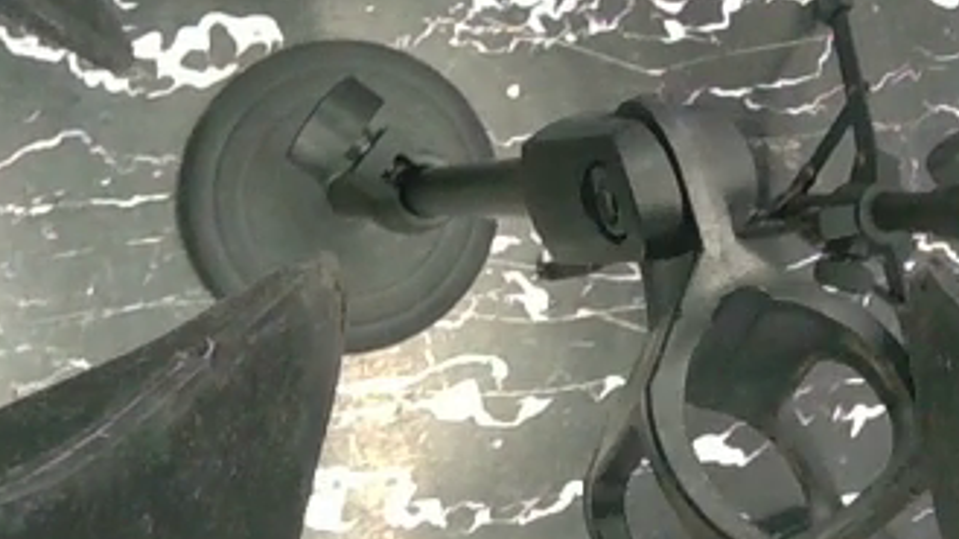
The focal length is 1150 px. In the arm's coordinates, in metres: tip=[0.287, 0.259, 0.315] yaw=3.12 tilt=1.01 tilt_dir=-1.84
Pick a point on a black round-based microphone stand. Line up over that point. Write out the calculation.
Black round-based microphone stand: at (342, 150)
Going straight down, the gripper lands at: (342, 260)
Offset right in the image ~ -0.018 m
Offset up in the image ~ 0.029 m
Image right, in the arm's axes = (cos(yaw), sin(yaw)) = (cos(3.12), sin(3.12)) = (-1.000, 0.022)
Image up, in the arm's axes = (-sin(yaw), cos(yaw)) = (-0.022, -1.000)
Move = offset right * image right + offset up * image up = -0.018 * (-1.000, 0.022) + 0.029 * (-0.022, -1.000) = (0.017, -0.029) m
Goal = tip + move = (0.287, 0.259) + (0.017, -0.029) = (0.304, 0.230) m
Distance to move = sqrt(0.017**2 + (-0.029)**2) = 0.034 m
Lined up already (within 0.02 m)? 0.034 >= 0.02, so no
